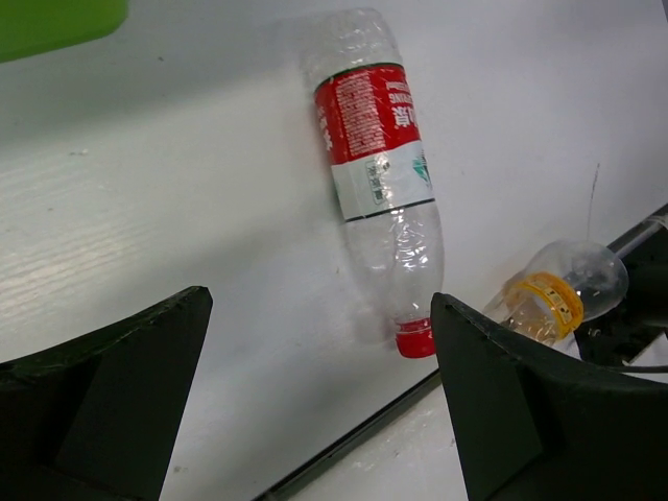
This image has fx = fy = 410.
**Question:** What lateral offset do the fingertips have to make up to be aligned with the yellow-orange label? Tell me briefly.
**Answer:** About 18.4 centimeters right.

